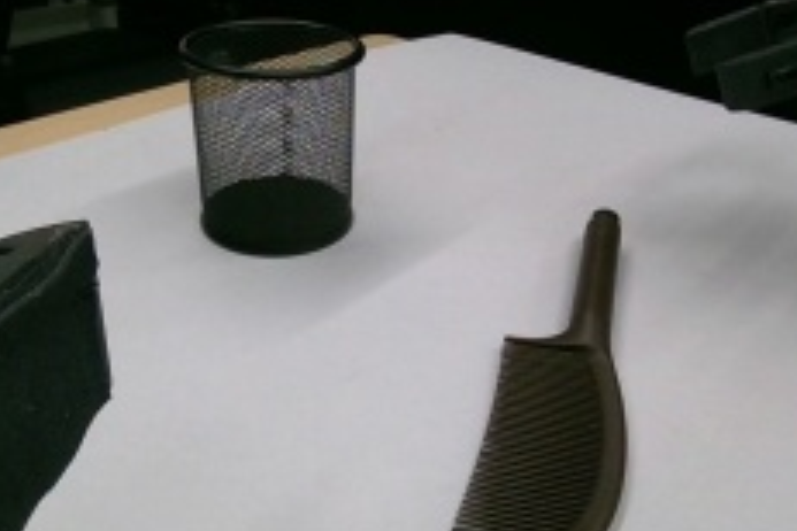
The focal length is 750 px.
How long is the cup at (301, 174)?
A) 0.38 m
B) 0.13 m
C) 0.18 m
D) 0.26 m
=> B
Which one is farther, camera-wise: the dark comb or the cup at (301, 174)?
A) the dark comb
B) the cup
=> B
How wide do my fingers need to spread to hold the cup at (301, 174)?
A) 0.08 m
B) 0.05 m
=> A
